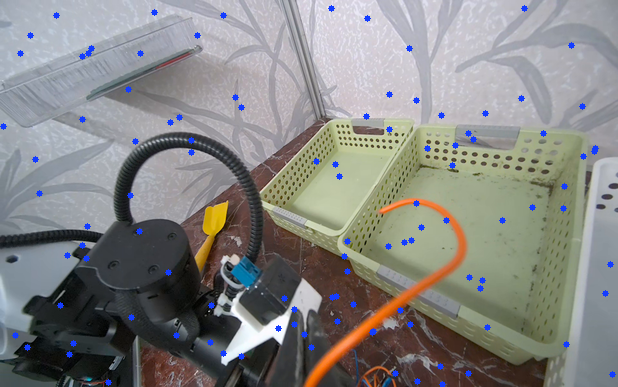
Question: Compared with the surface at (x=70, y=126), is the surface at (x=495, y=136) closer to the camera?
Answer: yes

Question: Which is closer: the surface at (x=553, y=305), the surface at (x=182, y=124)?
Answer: surface at (x=553, y=305)

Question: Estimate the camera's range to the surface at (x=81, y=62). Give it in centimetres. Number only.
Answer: 44.2

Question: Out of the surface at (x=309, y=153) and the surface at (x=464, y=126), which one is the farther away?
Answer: surface at (x=309, y=153)

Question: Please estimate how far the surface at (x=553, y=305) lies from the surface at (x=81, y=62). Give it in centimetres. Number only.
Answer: 80.0

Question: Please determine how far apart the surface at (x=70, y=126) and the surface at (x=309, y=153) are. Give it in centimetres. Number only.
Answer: 54.1

